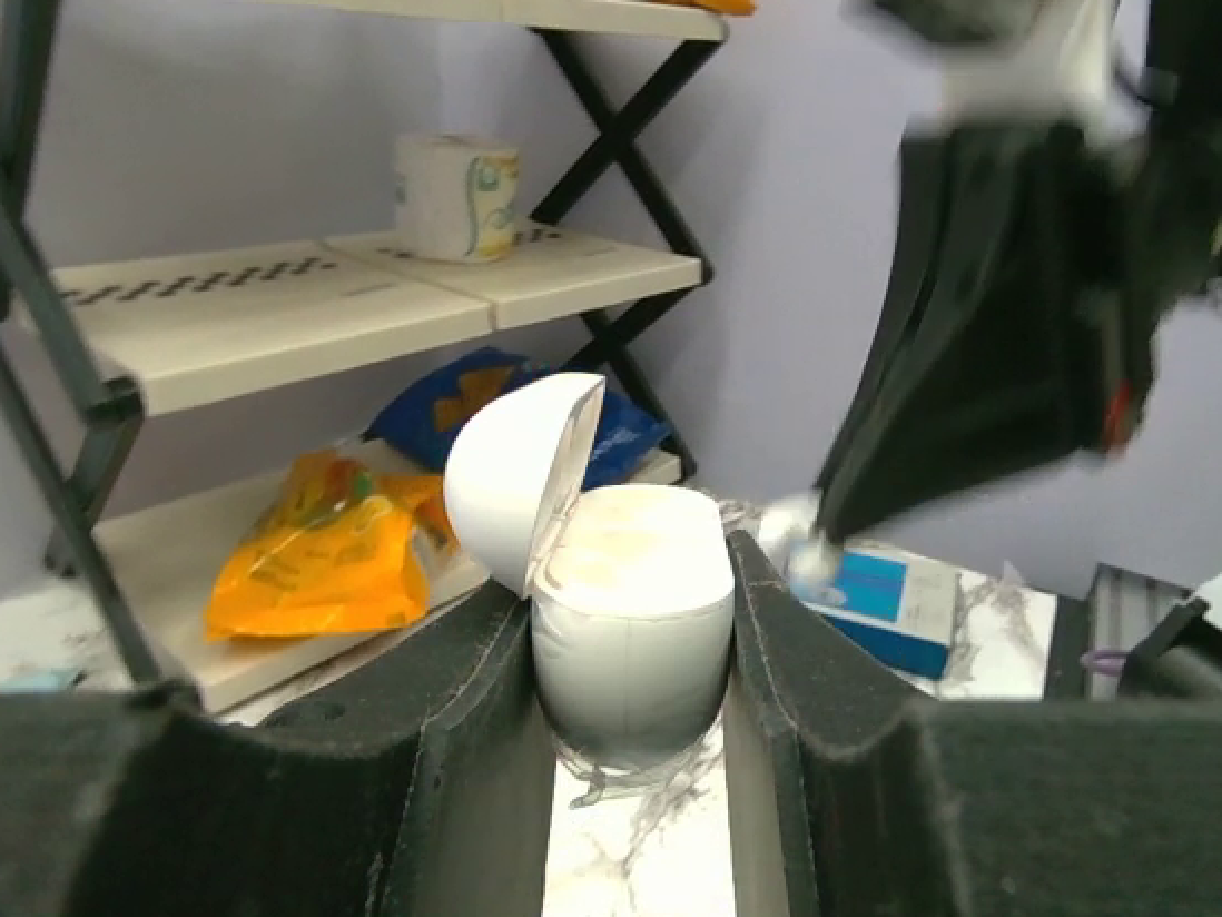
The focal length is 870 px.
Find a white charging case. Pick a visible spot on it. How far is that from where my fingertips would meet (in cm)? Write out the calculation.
Where the fingertips would meet: at (643, 552), depth ≈ 14.9 cm
White charging case: at (622, 570), depth ≈ 10.3 cm
Forward = object depth - fingertip depth = 10.3 - 14.9 = -4.6 cm
Right of the fingertips ≈ -0.1 cm
Down from the fingertips ≈ -0.4 cm
Total distance = sqrt(forward^2 + right^2 + down^2) = sqrt((-4.6)^2 + (-0.1)^2 + (-0.4)^2) = 4.6 cm
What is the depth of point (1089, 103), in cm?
23.4
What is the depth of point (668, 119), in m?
0.83
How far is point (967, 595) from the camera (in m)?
0.75
